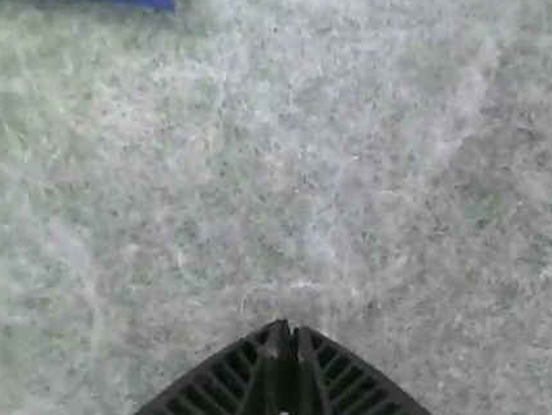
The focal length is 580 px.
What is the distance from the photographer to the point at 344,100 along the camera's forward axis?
0.474 ft

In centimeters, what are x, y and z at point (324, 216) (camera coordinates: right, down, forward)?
(1.1, 0.2, 14.0)

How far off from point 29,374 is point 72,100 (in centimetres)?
6.1

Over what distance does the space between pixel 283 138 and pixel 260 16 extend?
31 mm

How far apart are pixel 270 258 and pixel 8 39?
0.251 feet

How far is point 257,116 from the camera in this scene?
14.3cm

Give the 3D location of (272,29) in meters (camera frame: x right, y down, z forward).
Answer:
(-0.001, -0.043, 0.147)

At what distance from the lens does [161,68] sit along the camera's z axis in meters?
0.144

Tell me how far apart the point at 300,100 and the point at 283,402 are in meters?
0.071

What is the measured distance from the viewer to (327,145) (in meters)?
0.143

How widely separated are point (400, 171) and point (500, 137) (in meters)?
0.025

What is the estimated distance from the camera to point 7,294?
13.3cm

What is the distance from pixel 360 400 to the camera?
0.099 m

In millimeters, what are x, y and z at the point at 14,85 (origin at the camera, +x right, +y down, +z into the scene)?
(-58, -27, 140)

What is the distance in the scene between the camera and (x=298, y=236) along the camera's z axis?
5.47 inches

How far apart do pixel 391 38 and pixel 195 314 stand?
0.082 meters

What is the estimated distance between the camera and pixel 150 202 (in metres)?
0.139

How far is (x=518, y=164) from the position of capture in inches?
5.37
